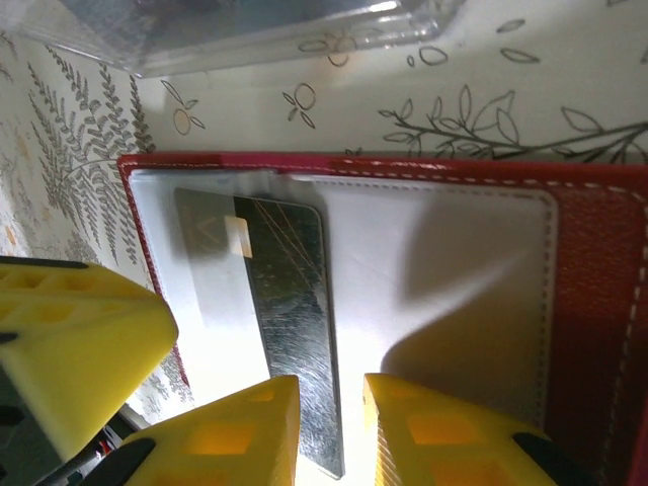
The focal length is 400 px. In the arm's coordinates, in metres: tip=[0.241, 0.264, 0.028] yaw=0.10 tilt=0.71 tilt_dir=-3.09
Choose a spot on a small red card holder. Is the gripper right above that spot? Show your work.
Small red card holder: at (597, 405)
Going straight down, the gripper lands at: (360, 367)
Error right in the image ≈ 0.049 m
Error up in the image ≈ 0.016 m (as if seen from straight overhead; perspective puts the point's pixel below the landing spot)
Image right, in the arm's axes = (cos(yaw), sin(yaw)) = (cos(0.10), sin(0.10)) = (0.995, 0.100)
Image up, in the arm's axes = (-sin(yaw), cos(yaw)) = (-0.100, 0.995)
Move = error right × image right + error up × image up = 0.049 × (0.995, 0.100) + 0.016 × (-0.100, 0.995) = (0.047, 0.021) m
New position = tip + move = (0.241, 0.264) + (0.047, 0.021) = (0.288, 0.285) m
Distance to move = √(0.047² + 0.021²) = 0.051 m
Lined up (within 0.02 m)? 0.051 ≥ 0.02, so no
